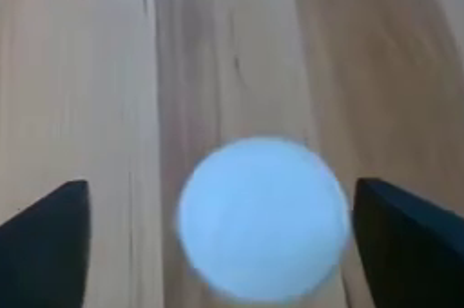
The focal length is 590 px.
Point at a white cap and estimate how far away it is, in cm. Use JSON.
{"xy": [261, 227], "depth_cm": 9.0}
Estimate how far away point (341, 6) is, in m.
0.181
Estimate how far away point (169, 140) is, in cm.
16.5
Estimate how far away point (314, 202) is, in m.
0.091
